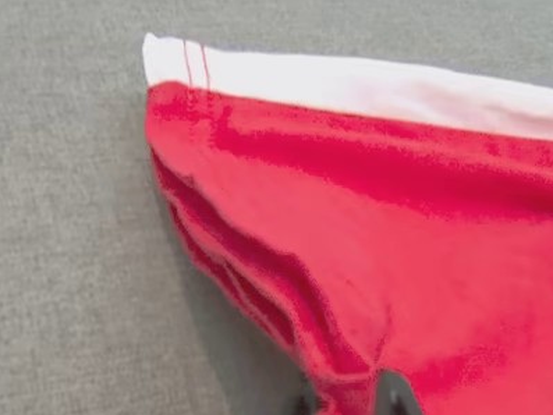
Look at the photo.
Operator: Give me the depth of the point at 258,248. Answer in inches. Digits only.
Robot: 6.2
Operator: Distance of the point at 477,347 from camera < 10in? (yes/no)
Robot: Yes.
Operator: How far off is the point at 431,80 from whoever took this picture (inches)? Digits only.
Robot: 8.1
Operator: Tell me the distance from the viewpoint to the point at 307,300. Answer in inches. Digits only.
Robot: 5.7
